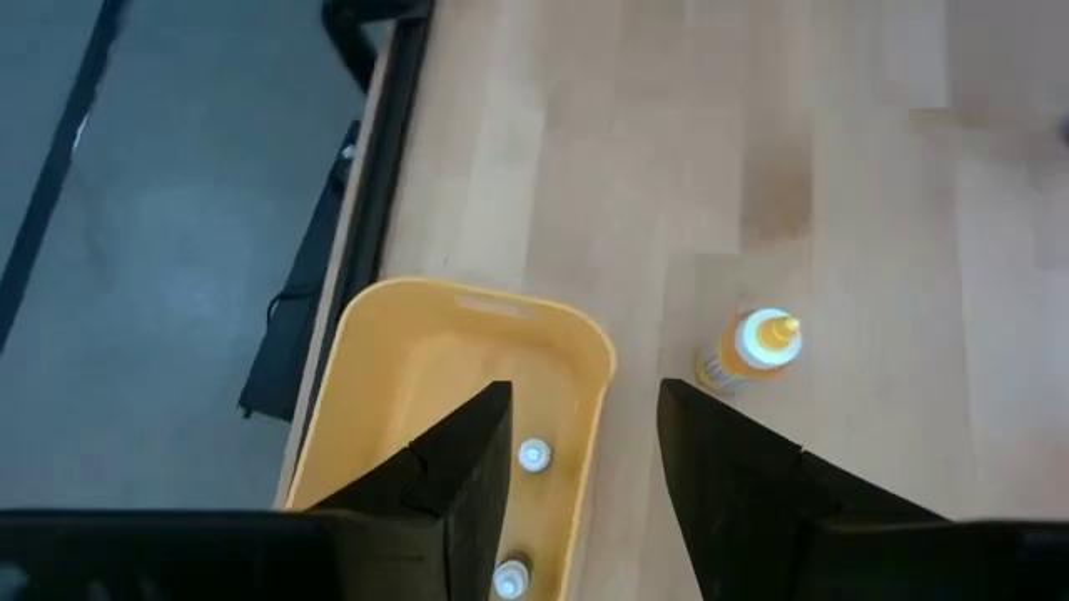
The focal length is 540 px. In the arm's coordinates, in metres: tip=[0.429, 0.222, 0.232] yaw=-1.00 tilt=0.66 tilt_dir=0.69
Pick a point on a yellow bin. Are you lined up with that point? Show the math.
Yellow bin: at (436, 336)
Spot straight below the gripper: (592, 446)
Error right in the image ~ -0.096 m
Error up in the image ~ 0.070 m
Image right, in the arm's axes = (cos(yaw), sin(yaw)) = (cos(-1.00), sin(-1.00)) = (0.540, -0.841)
Image up, in the arm's axes = (-sin(yaw), cos(yaw)) = (0.841, 0.540)
Move = error right * image right + error up * image up = -0.096 * (0.540, -0.841) + 0.070 * (0.841, 0.540) = (0.007, 0.119) m
New position = tip + move = (0.429, 0.222) + (0.007, 0.119) = (0.436, 0.341) m
Distance to move = sqrt(0.007**2 + 0.119**2) = 0.119 m
Lined up (within 0.02 m)? 0.119 >= 0.02, so no
